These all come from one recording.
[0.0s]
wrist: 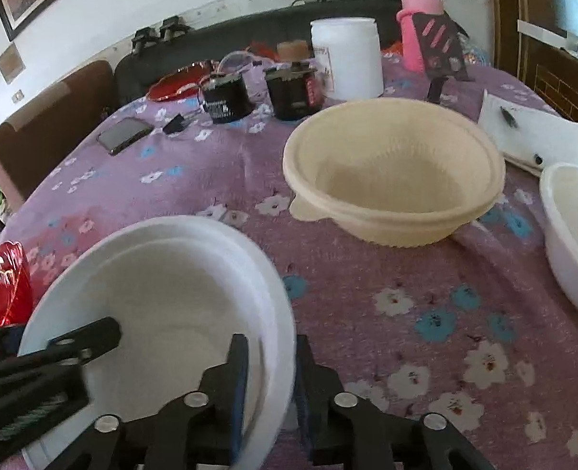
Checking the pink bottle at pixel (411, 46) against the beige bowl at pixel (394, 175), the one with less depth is the beige bowl.
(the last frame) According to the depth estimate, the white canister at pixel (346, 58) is 0.297m from the camera.
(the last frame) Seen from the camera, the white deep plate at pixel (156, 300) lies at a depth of 0.154m.
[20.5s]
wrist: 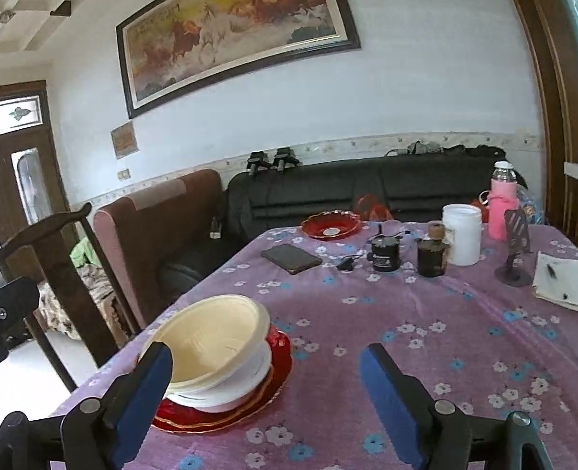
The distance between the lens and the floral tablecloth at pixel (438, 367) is 0.292m.
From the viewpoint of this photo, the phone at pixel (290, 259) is 0.655m away.
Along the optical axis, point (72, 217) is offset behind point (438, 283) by 0.277m.
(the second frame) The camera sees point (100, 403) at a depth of 0.063m.
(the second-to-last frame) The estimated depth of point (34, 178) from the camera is 0.963m.
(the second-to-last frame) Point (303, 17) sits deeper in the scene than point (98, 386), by 0.975m.
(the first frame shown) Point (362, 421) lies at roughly 0.064m from the camera.
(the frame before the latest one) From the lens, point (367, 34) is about 0.279m away.
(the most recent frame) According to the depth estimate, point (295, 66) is 1.679m from the camera.
